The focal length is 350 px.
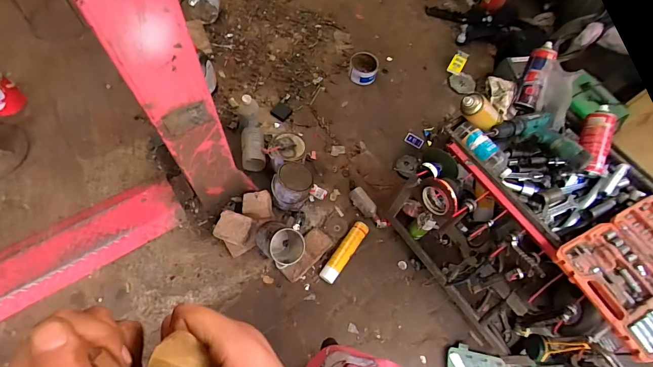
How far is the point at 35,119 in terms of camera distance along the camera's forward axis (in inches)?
67.44

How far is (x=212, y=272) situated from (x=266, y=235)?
11.94 inches

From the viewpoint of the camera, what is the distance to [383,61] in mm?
1925

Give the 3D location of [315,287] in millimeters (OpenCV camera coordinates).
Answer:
(-44, 422, 1435)

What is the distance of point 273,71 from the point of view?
1.891 m

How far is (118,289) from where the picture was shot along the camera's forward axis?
1.394 m

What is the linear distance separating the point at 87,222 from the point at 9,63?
3.723ft

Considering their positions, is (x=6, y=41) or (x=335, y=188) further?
(x=6, y=41)

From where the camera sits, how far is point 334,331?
1377 millimetres

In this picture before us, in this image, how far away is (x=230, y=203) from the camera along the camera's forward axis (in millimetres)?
1505

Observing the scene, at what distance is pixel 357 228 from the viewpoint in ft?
4.936

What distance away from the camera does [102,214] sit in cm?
144.1

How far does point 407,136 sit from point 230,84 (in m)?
0.939

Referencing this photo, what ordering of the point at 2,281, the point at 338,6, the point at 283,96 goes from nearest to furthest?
the point at 2,281 → the point at 283,96 → the point at 338,6

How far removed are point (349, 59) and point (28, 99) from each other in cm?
162.5

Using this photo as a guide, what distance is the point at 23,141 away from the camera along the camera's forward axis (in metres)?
1.640

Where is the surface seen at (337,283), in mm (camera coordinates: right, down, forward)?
(46, 408, 1438)

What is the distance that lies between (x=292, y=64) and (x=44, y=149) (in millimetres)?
1248

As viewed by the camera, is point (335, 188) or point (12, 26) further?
point (12, 26)

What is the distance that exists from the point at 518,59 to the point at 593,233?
1143 mm

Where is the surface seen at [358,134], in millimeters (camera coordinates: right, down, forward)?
(158, -244, 1768)

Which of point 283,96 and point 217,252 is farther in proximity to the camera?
point 283,96

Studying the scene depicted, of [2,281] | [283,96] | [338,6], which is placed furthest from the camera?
[338,6]
